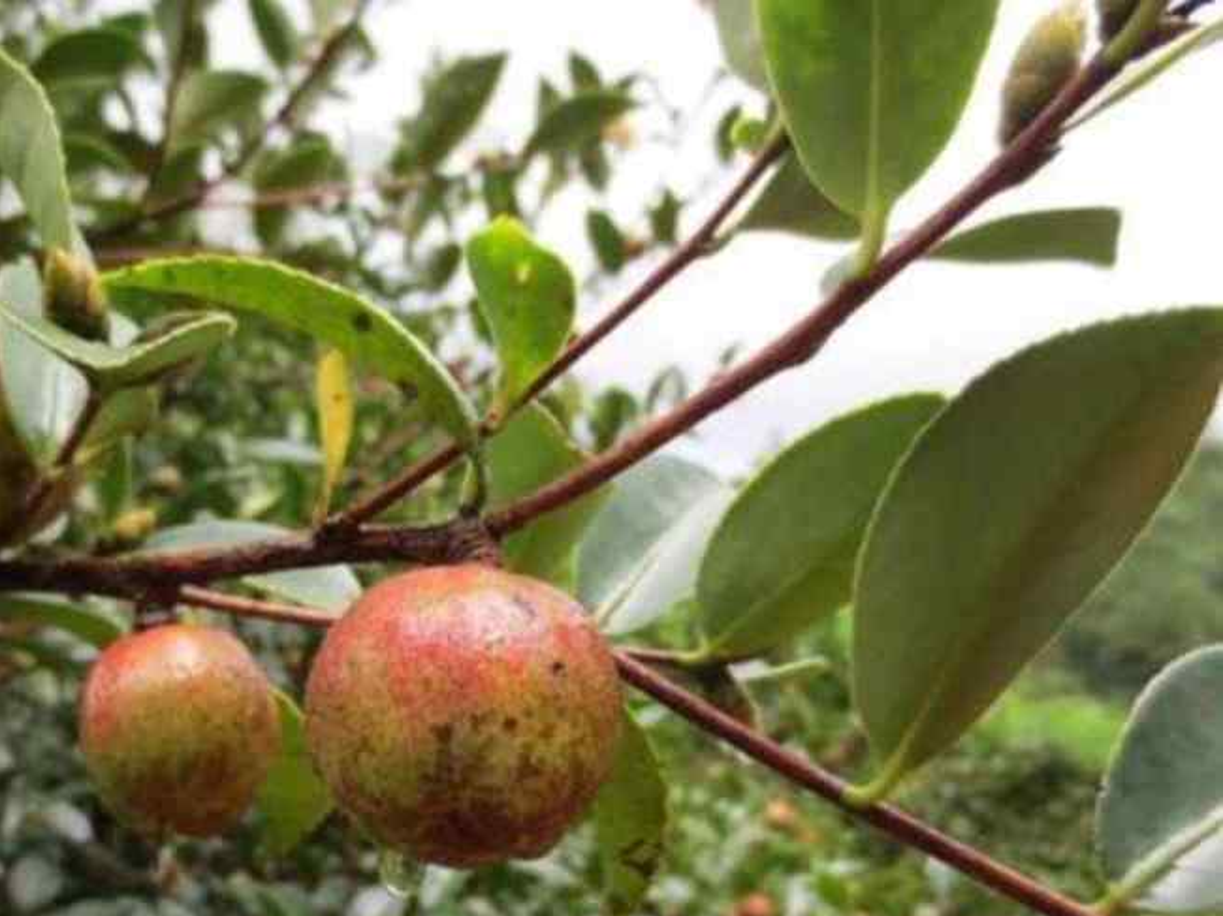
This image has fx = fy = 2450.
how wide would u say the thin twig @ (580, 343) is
2 mm
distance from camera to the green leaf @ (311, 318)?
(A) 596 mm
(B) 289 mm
B
